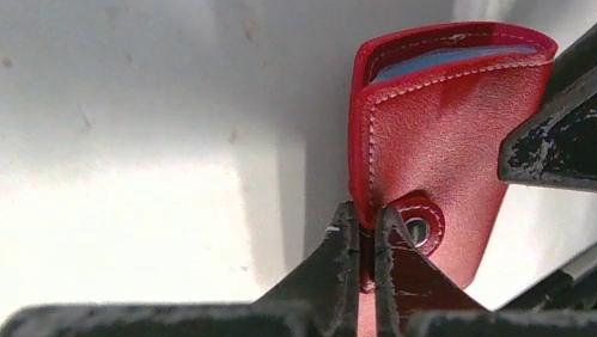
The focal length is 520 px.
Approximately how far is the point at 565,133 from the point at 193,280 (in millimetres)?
114

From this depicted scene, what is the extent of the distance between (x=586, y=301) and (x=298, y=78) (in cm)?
31.7

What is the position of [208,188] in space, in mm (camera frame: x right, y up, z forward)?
(-24, -5, 145)

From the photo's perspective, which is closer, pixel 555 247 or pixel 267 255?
pixel 267 255

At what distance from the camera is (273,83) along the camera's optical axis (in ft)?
0.461

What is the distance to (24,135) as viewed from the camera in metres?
0.115

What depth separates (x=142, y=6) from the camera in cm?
11.5

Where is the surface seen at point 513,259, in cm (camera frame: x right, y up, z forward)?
(12.1, -5.2, 27.7)

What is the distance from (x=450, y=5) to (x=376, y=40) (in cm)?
4.2

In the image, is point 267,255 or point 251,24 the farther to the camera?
point 267,255

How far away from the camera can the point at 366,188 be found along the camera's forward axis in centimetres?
13.5

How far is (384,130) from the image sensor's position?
129 mm

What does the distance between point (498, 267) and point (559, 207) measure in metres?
0.054

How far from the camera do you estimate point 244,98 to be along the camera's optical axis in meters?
0.138

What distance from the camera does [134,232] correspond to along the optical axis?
0.139 metres

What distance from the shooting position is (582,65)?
0.552ft

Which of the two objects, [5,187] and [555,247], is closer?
[5,187]

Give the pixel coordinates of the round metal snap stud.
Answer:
(418, 226)
